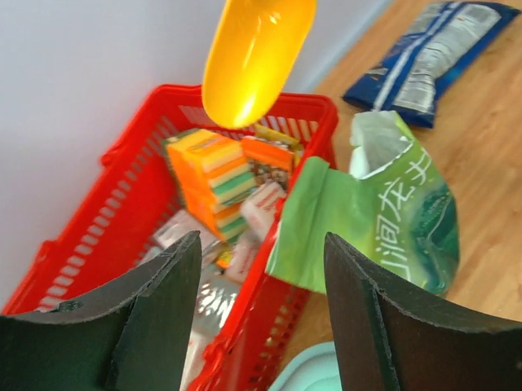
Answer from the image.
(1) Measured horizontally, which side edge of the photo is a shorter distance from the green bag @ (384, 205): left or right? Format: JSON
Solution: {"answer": "right"}
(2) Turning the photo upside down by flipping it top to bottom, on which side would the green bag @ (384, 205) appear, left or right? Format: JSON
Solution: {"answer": "right"}
